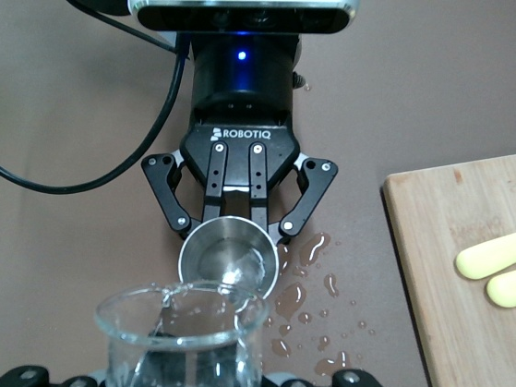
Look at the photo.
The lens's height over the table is 30.4 centimeters.
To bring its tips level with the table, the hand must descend 13.5 centimeters.
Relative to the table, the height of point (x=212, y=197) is 10.9 centimeters.
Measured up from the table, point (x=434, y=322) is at 1.8 centimeters.
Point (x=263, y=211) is 10.4 centimeters above the table.
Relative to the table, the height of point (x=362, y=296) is 0.0 centimeters.
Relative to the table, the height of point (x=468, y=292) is 1.9 centimeters.
